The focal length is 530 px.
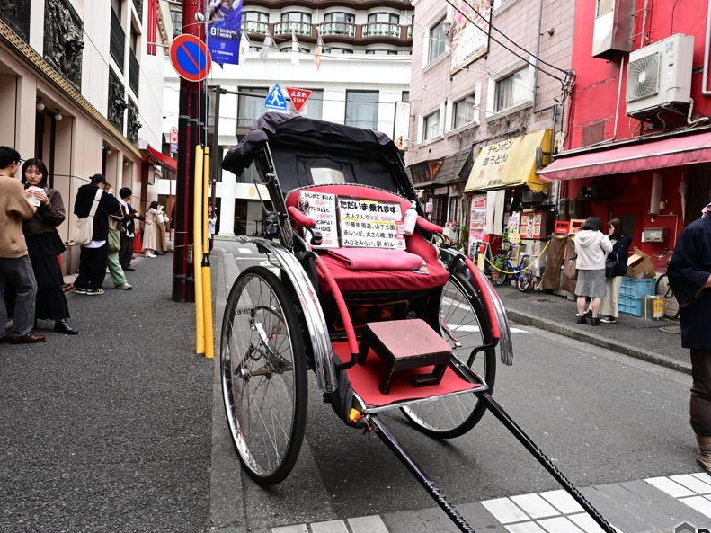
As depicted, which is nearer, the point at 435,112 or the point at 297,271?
the point at 297,271

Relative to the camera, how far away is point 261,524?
2.50 m

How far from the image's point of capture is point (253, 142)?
3.64m

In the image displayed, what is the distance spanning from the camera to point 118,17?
593 inches

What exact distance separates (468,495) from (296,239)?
1714 millimetres

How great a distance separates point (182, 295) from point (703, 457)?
6.67m

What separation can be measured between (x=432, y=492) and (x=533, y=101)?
13363mm

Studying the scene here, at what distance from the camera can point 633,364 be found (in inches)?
247

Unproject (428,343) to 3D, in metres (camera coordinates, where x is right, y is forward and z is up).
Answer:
(0.37, 2.69, -0.39)

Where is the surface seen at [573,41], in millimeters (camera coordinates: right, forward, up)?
(5132, 12277, 5279)

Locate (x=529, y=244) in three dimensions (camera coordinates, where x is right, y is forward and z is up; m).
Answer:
(4.24, 12.81, 0.55)

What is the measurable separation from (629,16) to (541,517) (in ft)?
35.3

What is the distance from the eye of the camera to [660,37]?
9.93 metres

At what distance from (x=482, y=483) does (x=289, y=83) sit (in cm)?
3613

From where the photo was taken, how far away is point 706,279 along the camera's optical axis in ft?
10.4

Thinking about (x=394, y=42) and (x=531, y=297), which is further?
(x=394, y=42)

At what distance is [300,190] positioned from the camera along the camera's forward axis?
11.3 feet

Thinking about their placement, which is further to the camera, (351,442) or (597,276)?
(597,276)

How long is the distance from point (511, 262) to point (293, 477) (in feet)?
37.2

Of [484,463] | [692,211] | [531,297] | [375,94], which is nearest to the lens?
[484,463]

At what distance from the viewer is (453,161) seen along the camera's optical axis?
1791 centimetres

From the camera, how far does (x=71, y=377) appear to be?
14.1ft

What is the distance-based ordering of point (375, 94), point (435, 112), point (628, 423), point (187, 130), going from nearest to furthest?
point (628, 423), point (187, 130), point (435, 112), point (375, 94)
